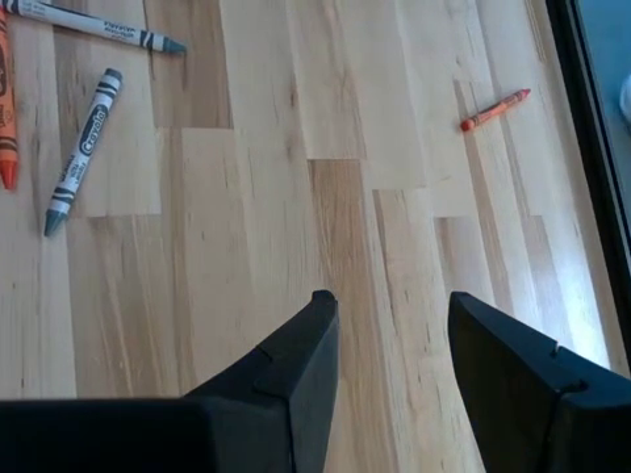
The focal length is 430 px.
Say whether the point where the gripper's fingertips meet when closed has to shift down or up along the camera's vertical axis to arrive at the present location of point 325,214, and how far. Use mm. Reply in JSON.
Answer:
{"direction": "up", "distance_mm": 32}

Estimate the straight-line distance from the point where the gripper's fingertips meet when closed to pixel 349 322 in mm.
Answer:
163

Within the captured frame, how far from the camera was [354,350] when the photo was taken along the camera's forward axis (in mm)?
264

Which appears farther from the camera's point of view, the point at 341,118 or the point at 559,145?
the point at 559,145

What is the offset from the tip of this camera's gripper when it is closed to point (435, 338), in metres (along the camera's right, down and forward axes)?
(0.061, 0.052, 0.179)

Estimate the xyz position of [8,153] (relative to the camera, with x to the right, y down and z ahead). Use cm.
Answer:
(-14.3, -3.9, 21.4)

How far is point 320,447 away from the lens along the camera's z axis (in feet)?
0.26

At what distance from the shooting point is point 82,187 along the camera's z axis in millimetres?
229

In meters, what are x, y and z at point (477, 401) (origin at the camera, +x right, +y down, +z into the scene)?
(0.033, 0.034, 0.083)

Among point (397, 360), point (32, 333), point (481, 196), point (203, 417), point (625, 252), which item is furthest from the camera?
point (625, 252)

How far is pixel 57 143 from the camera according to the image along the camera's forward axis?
0.23m

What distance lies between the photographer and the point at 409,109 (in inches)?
12.34

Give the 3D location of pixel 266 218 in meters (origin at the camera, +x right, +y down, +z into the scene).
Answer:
(-0.029, -0.011, 0.260)

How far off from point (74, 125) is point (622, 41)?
2.61 meters

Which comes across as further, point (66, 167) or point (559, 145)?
point (559, 145)

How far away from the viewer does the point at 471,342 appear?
0.282 ft

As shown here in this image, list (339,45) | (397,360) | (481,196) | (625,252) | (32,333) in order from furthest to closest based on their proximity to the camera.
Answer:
(625,252) → (481,196) → (339,45) → (397,360) → (32,333)

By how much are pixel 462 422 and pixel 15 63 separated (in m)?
0.33

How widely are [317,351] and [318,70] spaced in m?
0.26

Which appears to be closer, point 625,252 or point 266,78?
point 266,78

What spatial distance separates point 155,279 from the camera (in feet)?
0.77

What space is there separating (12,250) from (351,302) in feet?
0.58

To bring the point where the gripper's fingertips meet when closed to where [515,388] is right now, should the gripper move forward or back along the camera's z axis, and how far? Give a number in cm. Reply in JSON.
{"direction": "back", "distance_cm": 4.0}

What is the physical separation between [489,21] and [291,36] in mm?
195

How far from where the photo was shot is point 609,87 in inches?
74.21

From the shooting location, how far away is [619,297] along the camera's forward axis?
13.91 inches
